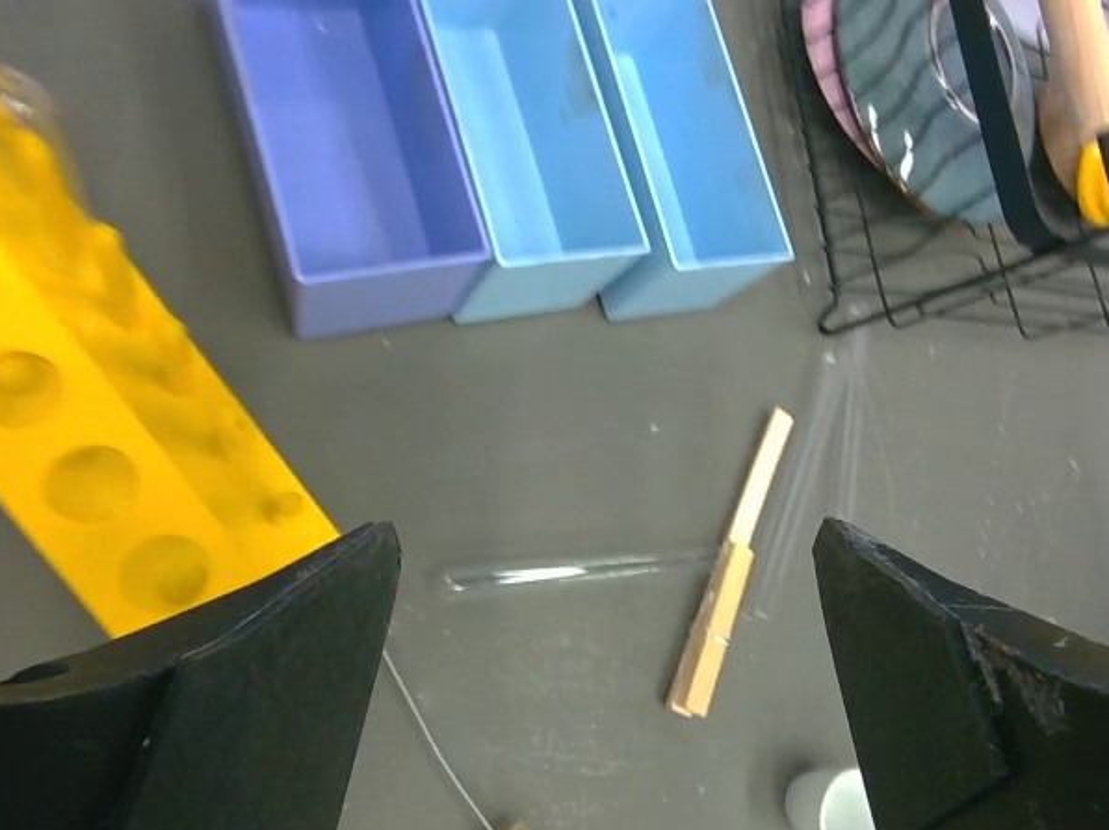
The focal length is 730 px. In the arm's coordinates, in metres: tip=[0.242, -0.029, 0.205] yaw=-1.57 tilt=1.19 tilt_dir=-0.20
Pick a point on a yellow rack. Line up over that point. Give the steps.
Yellow rack: at (108, 463)
Going straight down, the gripper lands at: (410, 598)
Gap right in the image: about -0.105 m
Gap up in the image: about 0.028 m
Image right, in the arm's axes = (cos(yaw), sin(yaw)) = (cos(-1.57), sin(-1.57)) = (0.001, -1.000)
Image up, in the arm's axes = (-sin(yaw), cos(yaw)) = (1.000, 0.001)
Move = gap right * image right + gap up * image up = -0.105 * (0.001, -1.000) + 0.028 * (1.000, 0.001) = (0.028, 0.105) m
New position = tip + move = (0.242, -0.029) + (0.028, 0.105) = (0.270, 0.076) m
Distance to move = sqrt(0.028^2 + 0.105^2) = 0.109 m
Lined up to begin with (within 0.02 m)? 0.109 >= 0.02, so no
